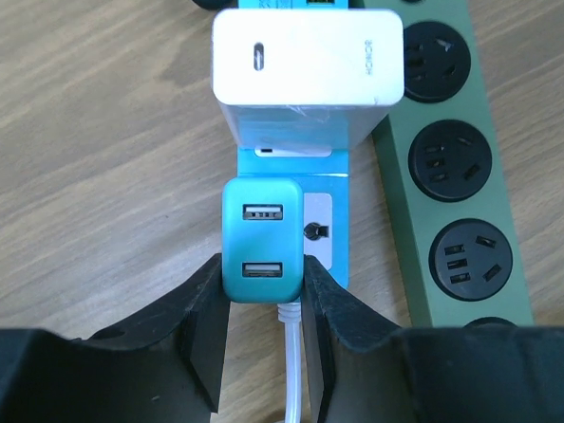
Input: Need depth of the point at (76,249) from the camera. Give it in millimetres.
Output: roughly 190 mm
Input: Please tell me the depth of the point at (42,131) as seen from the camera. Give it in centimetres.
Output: roughly 19.2 cm
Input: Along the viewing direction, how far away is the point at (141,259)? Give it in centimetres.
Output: roughly 19.0 cm
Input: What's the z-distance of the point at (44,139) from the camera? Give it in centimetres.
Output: roughly 19.2 cm
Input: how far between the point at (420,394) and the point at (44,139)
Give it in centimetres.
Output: roughly 21.6 cm
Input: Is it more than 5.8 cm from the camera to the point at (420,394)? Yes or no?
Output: no
